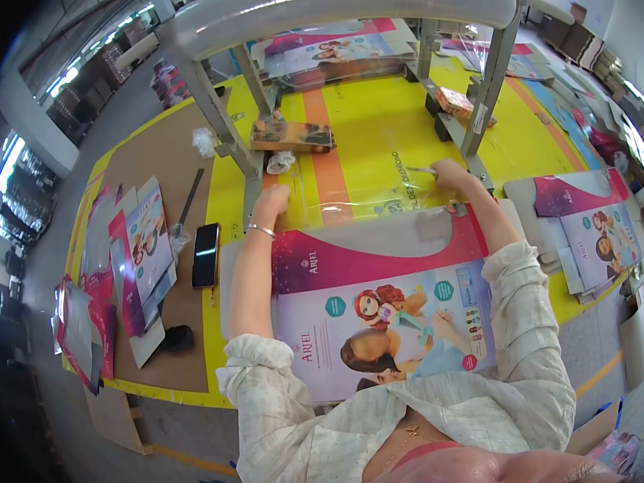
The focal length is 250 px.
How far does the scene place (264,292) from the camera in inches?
13.94

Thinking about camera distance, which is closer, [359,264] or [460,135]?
[359,264]

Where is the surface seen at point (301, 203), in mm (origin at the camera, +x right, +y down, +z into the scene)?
(-49, -89, 579)

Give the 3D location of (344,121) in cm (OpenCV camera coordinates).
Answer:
(6.1, -35.0, 67.0)

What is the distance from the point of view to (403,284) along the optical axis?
0.407 metres

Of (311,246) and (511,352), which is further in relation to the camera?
(311,246)

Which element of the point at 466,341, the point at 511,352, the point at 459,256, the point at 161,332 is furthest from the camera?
the point at 161,332

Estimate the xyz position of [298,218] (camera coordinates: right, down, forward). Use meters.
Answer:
(-0.054, -0.050, 0.558)

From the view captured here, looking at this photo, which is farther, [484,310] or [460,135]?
[460,135]

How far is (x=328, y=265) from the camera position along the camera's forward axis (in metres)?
0.444

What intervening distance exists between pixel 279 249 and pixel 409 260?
0.791ft

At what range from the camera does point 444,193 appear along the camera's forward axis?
0.511 metres

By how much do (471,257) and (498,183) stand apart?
30.1 centimetres

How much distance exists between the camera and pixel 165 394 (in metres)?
0.444

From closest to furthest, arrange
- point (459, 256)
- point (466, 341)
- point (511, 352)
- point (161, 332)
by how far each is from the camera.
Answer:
point (511, 352)
point (466, 341)
point (459, 256)
point (161, 332)

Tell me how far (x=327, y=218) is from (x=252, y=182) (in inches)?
7.75

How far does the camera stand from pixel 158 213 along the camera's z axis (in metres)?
0.657

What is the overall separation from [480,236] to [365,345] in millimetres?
292

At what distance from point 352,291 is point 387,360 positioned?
133 mm

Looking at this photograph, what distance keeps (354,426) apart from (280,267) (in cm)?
30.3

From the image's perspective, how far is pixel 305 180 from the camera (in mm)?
605

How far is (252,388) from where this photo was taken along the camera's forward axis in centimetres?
23.6

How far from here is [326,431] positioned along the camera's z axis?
20.8 cm
